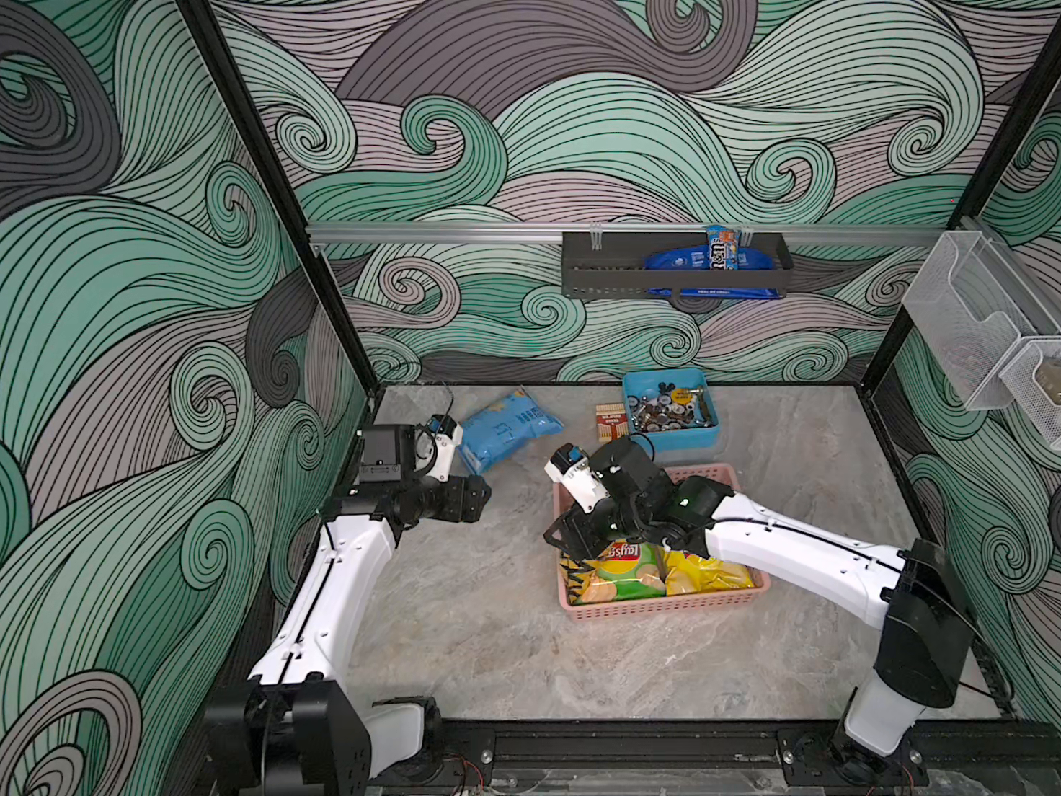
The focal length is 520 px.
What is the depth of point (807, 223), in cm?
97.4
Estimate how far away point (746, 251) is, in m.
0.95
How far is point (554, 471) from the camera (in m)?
0.71
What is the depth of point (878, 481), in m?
1.06
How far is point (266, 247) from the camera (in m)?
0.90
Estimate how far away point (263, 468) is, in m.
0.88
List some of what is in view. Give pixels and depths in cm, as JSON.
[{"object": "black metal frame post", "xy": [312, 267], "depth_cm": 100.3}, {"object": "assorted small parts in tray", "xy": [672, 409], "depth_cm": 117.4}, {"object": "blue snack package on shelf", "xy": [721, 251], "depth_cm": 91.5}, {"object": "black right frame post", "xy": [889, 336], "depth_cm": 116.1}]
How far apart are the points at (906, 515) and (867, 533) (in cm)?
9.4
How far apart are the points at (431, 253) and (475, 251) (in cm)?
8.6
